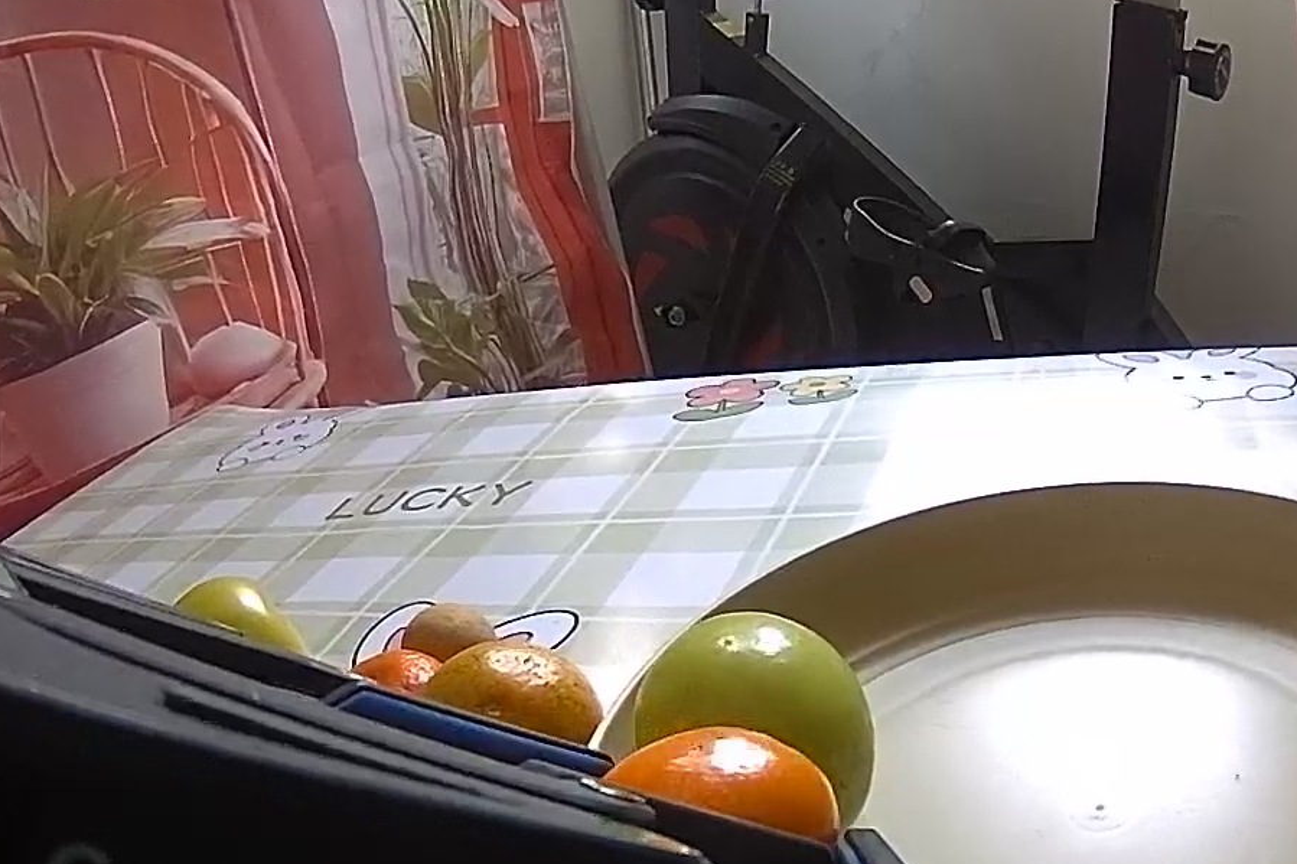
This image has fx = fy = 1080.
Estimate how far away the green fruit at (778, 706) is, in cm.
20.2
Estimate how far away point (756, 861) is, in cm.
12.9
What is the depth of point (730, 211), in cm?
125.4
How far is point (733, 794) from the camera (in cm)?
15.0
